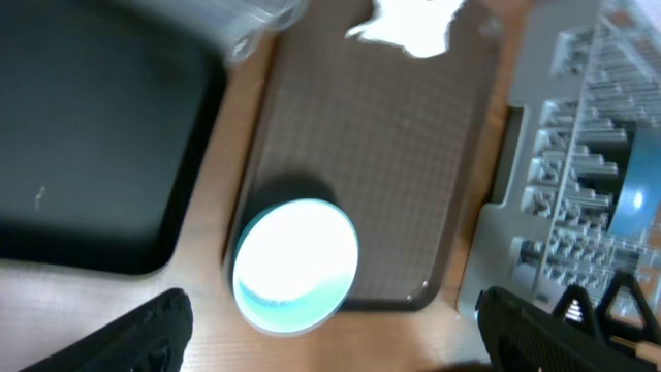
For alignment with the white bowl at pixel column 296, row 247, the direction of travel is left.
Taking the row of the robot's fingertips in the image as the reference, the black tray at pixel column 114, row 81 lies above it.
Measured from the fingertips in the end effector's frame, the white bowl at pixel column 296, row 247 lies 0.04 m to the left, 0.13 m down and 0.20 m forward.
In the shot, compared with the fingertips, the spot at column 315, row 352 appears lower.
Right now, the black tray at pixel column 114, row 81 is 0.25 m from the gripper tips.
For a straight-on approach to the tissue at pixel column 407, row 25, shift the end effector 0.08 m to the right and 0.07 m up.
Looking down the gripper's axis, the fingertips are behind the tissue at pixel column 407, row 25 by 0.34 m.
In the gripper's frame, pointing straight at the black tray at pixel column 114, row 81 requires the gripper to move up.
